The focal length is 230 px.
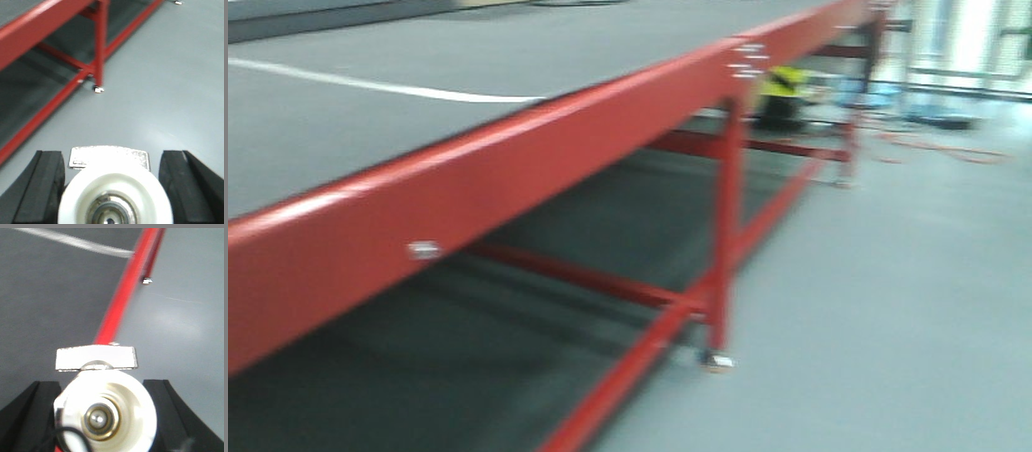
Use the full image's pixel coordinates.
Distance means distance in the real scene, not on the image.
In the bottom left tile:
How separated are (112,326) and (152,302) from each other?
102.1 cm

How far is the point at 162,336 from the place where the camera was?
1.397m

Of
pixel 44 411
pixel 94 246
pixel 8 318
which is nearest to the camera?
pixel 44 411

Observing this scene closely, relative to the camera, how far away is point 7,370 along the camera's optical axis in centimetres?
47.0

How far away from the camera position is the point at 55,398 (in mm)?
106

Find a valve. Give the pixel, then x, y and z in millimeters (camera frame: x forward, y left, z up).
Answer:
[105, 412], at (112, 3, -34)

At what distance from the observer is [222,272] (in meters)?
1.656

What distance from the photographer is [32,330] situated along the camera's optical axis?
52.4cm

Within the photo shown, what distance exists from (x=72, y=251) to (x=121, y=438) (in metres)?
0.658

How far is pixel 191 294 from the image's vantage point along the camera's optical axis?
1.554m

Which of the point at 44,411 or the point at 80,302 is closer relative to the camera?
the point at 44,411

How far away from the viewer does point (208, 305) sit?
152.2cm

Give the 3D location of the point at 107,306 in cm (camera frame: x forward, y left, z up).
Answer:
(57.3, 1.1, 8.4)

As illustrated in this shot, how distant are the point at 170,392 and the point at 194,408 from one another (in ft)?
4.046

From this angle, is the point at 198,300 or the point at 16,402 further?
the point at 198,300

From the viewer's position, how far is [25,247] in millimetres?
667

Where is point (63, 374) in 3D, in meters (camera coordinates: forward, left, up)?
(0.499, 0.106, -0.075)

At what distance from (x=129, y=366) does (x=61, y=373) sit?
0.368 m
